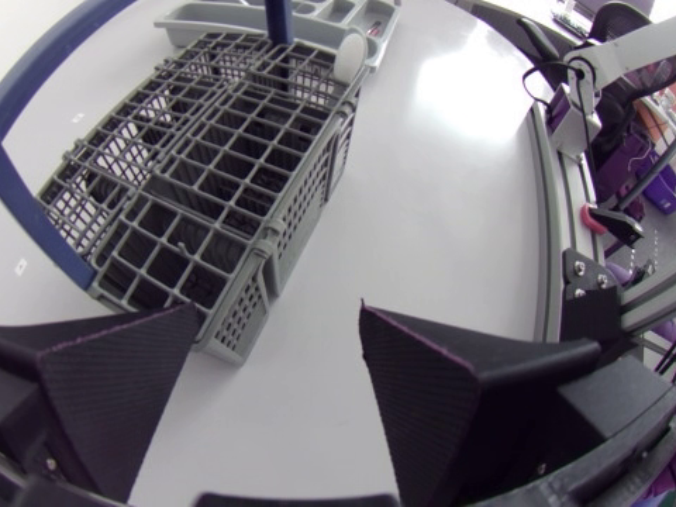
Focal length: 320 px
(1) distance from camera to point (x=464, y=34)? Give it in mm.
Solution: ~530 mm.
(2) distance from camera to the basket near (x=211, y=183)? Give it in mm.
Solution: ~151 mm.
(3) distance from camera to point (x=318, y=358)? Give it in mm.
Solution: ~232 mm.
